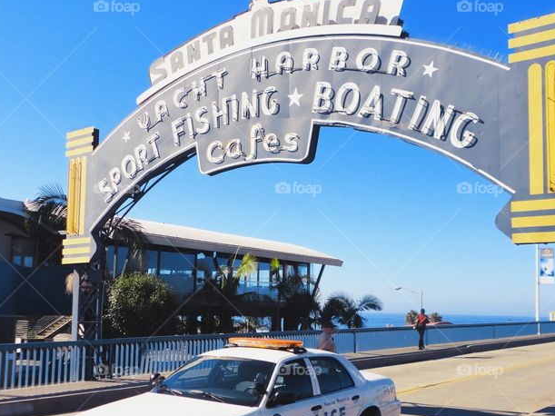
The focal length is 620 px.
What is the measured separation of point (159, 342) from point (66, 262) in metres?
3.54

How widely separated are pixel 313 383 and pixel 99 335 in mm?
9597

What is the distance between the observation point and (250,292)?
1105 inches

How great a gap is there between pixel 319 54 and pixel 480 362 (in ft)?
51.0

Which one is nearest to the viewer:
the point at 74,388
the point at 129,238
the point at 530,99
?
the point at 530,99

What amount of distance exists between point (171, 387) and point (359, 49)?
7659 millimetres

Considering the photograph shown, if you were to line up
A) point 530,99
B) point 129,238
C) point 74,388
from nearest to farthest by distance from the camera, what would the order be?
point 530,99, point 74,388, point 129,238

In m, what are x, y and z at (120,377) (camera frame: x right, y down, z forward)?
(-3.73, 4.02, 14.46)

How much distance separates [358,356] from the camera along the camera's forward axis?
20970mm

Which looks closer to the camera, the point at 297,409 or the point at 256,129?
the point at 297,409

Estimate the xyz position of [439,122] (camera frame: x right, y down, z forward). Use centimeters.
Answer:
(285, -151, 1098)

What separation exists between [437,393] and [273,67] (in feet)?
27.8

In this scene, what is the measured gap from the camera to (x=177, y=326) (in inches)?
935

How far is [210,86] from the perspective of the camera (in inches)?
562

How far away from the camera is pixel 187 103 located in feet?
48.0

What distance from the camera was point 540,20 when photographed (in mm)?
9889

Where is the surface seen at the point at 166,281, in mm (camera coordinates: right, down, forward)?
(-5119, 3382, 28360)

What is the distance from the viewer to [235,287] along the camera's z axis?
26975mm

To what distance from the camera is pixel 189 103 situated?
1458 centimetres

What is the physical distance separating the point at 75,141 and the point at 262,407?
1276 cm

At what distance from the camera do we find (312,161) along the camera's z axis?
12.8m

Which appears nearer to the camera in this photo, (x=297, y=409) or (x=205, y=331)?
(x=297, y=409)

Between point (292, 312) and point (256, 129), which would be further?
point (292, 312)
